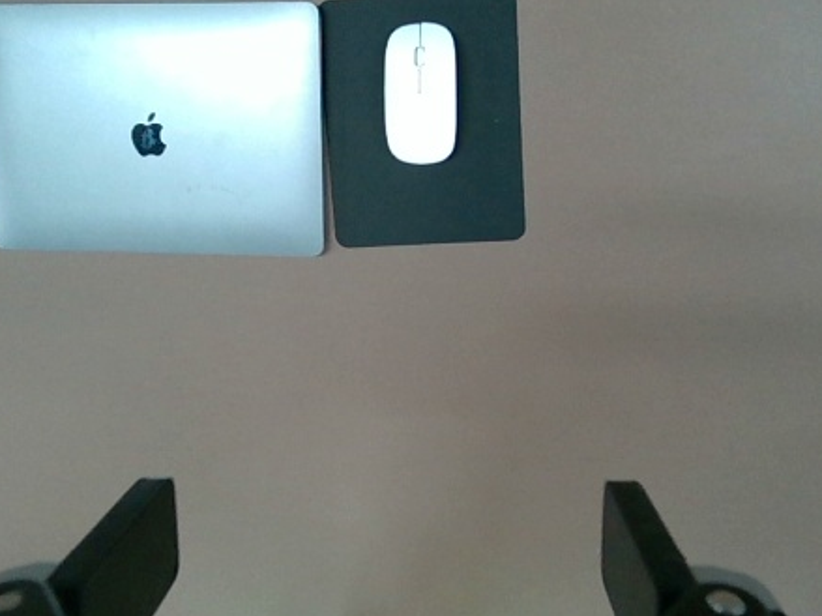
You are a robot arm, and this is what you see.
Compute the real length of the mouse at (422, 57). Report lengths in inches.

4.4in.

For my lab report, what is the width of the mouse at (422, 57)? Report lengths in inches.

2.3in.

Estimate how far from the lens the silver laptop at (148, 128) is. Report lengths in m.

0.616m.

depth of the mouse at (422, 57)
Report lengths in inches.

23.0in.

